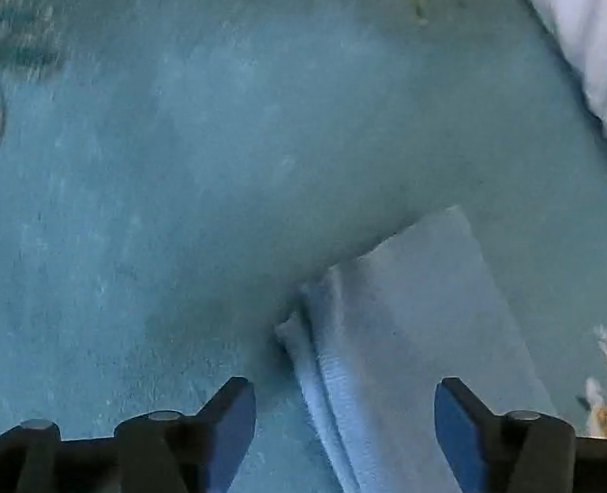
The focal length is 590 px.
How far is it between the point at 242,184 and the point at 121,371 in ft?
0.242

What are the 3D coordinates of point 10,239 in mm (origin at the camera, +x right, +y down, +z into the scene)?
(-78, -2, 142)

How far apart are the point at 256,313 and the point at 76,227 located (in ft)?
0.199

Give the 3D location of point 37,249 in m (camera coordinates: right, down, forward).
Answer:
(-0.071, 0.001, 0.146)

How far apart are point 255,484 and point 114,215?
0.087 meters

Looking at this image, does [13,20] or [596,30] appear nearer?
[13,20]

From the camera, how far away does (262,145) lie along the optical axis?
0.662 ft

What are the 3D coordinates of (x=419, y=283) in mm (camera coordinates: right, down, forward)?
(44, 14, 222)

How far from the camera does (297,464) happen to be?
0.172m

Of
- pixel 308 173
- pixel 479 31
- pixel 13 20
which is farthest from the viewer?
pixel 479 31

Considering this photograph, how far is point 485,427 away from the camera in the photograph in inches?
3.92

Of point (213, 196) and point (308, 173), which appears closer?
point (213, 196)

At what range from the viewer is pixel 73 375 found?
0.465 ft

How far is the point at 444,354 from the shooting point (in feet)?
0.713

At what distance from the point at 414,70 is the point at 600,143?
18.4cm

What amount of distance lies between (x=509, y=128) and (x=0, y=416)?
277mm

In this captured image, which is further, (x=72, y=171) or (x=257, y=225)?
(x=257, y=225)

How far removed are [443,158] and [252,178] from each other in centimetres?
10.4

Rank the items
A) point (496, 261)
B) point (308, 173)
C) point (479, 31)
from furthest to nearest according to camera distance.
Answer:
point (479, 31), point (496, 261), point (308, 173)

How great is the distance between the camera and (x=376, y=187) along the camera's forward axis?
22.8 centimetres

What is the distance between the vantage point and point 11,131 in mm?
149

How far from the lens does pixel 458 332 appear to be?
8.83 inches

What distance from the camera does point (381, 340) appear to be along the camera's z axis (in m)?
0.203
